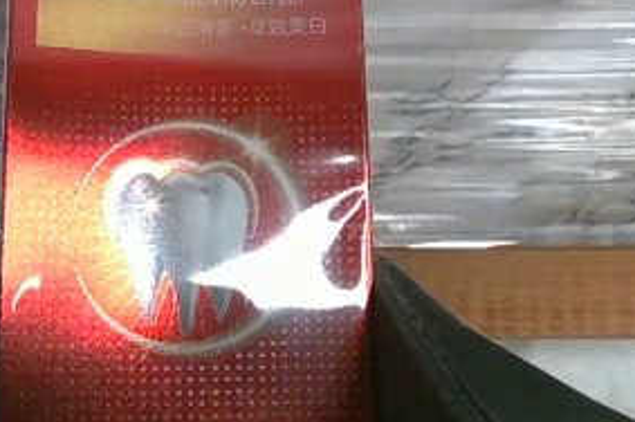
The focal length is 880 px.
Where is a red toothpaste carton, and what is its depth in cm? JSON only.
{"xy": [187, 402], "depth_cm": 11.9}
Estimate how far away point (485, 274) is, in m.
0.190
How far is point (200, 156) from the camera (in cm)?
12.8
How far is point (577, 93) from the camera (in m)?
0.221
